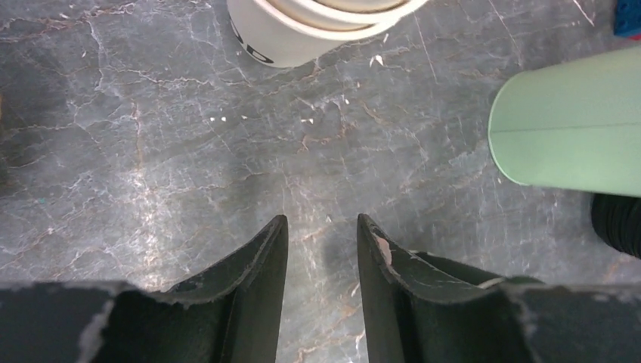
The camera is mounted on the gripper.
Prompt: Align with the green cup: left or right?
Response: right

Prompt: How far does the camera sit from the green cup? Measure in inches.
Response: 8.9

